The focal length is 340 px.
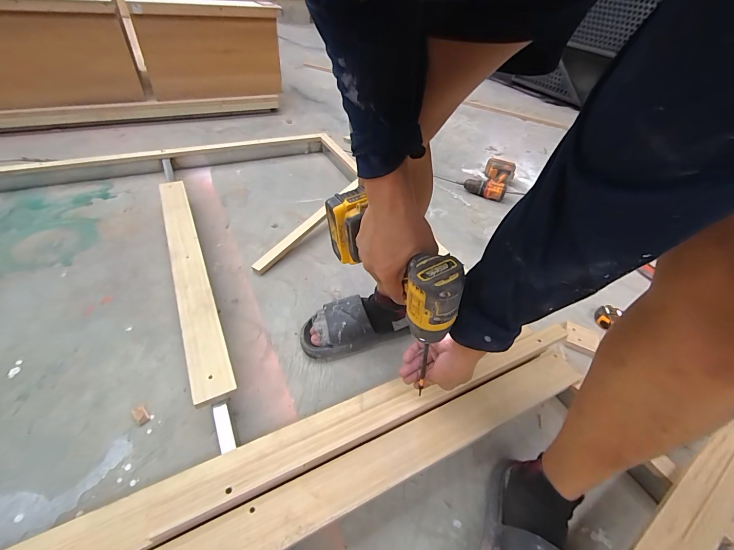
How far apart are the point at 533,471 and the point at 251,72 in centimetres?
168.2

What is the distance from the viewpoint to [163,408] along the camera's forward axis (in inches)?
23.90

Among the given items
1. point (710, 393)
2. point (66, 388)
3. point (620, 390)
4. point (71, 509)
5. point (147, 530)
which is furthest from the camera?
point (66, 388)

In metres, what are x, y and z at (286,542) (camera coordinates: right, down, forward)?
(-0.102, 0.339, 0.427)

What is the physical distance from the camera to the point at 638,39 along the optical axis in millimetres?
182

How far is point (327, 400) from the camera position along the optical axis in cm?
64.4

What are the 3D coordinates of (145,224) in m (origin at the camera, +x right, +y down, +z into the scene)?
(-0.633, -0.144, 0.963)

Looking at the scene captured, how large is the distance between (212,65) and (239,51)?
130 millimetres

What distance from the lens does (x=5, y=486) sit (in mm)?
488

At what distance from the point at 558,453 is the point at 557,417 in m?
0.223

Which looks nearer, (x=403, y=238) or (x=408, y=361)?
(x=403, y=238)

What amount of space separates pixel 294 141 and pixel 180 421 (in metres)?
1.102

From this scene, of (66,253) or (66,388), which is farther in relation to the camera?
(66,253)

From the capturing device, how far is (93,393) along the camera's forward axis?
0.610m

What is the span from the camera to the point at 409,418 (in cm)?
55.9

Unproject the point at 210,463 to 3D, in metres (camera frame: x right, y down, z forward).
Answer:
(-0.224, 0.269, 0.482)

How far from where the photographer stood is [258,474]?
46.7 cm

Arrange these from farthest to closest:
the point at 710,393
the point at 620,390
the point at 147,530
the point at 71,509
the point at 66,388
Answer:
the point at 66,388 → the point at 71,509 → the point at 147,530 → the point at 620,390 → the point at 710,393

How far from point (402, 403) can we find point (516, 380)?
0.230 metres

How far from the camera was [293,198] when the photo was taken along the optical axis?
3.707 ft

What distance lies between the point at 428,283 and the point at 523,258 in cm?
9.6

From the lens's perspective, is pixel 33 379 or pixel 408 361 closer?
pixel 408 361

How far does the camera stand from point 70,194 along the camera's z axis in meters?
0.991
